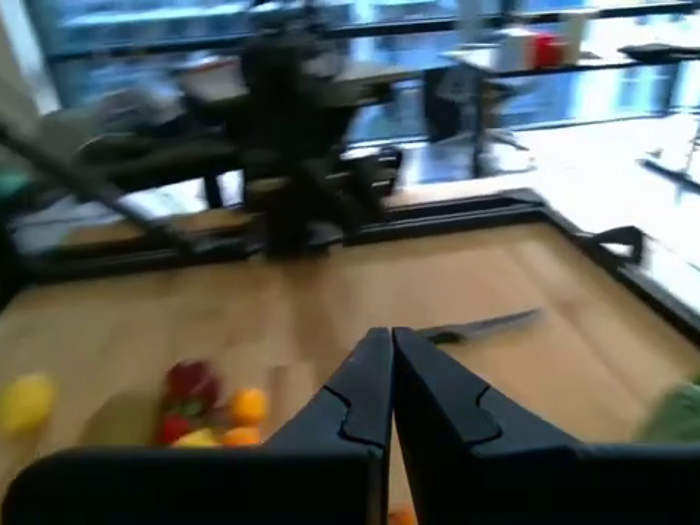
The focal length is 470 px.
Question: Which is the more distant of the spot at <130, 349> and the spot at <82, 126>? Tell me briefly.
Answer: Looks like the spot at <82, 126>.

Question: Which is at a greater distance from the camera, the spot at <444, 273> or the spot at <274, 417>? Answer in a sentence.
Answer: The farther one is the spot at <444, 273>.

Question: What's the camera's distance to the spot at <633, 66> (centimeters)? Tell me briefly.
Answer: Maybe 221.4 centimetres.

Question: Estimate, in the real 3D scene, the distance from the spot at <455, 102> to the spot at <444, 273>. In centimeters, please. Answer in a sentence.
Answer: That's roughly 305.2 centimetres.

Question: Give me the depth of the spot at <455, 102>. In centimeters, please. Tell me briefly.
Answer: About 334.1 centimetres from the camera.

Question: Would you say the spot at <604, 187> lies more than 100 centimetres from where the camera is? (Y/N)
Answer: Y

